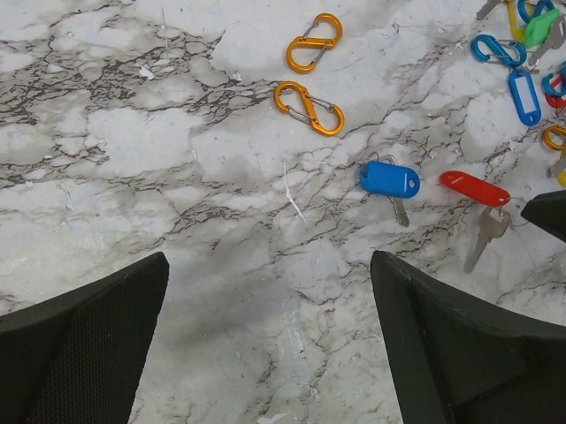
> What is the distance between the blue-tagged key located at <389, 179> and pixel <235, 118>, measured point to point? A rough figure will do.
Best guess: 4 inches.
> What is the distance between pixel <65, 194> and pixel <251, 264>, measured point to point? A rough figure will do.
Best guess: 4 inches.
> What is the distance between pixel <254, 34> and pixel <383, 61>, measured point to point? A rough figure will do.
Best guess: 4 inches.
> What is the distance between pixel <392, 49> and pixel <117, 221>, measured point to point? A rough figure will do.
Best guess: 9 inches.
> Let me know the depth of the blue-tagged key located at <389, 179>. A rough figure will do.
Around 9 inches.
